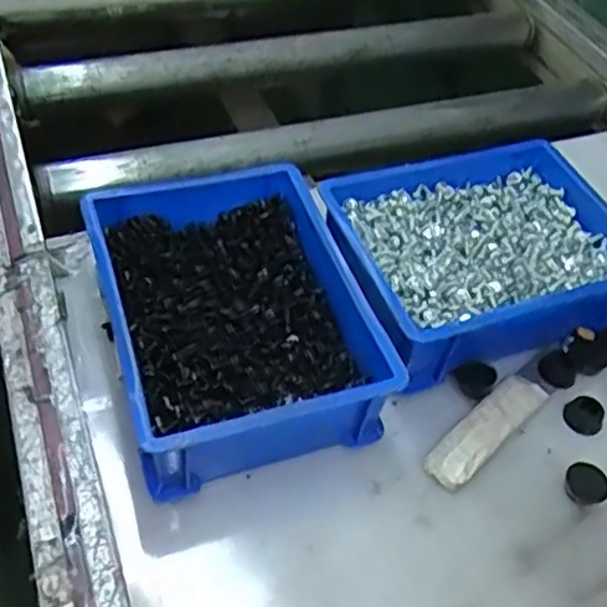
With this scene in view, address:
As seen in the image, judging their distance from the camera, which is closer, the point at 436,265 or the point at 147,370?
the point at 147,370

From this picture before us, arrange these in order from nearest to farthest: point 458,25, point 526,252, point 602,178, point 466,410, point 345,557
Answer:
point 345,557 → point 466,410 → point 526,252 → point 602,178 → point 458,25

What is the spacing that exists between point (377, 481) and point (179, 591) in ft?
0.416

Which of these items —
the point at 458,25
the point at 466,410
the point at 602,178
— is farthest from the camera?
the point at 458,25

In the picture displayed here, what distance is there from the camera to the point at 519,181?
0.540 meters

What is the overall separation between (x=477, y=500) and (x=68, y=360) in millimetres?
264

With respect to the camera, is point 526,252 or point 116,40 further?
point 116,40

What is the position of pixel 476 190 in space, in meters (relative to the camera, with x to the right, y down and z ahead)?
(0.130, -0.085, 0.533)

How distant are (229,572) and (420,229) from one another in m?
0.256

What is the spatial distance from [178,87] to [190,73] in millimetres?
23

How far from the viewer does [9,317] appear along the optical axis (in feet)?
1.541

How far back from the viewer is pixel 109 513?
0.390 meters

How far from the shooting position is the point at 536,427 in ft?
1.472

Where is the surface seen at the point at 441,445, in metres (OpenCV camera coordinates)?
(0.083, 0.085, 0.427)

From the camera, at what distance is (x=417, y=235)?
490mm

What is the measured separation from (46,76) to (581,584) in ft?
2.061

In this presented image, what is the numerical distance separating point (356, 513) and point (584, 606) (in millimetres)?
129

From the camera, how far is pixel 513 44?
2.733 feet

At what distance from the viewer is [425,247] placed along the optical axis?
487 mm

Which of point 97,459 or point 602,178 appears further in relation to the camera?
point 602,178

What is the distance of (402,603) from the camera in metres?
0.373

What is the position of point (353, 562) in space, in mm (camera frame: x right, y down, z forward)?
(27, 139, 384)

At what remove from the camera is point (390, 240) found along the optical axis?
48.6 cm
